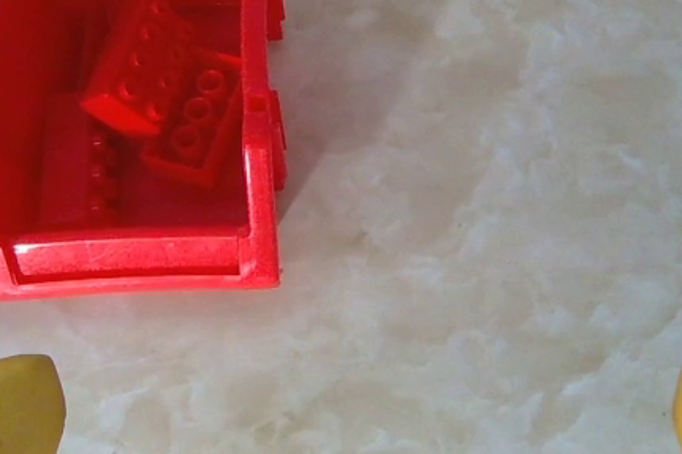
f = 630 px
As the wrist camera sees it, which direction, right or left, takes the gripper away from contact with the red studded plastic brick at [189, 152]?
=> right
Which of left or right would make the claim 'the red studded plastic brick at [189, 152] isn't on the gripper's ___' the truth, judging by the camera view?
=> right
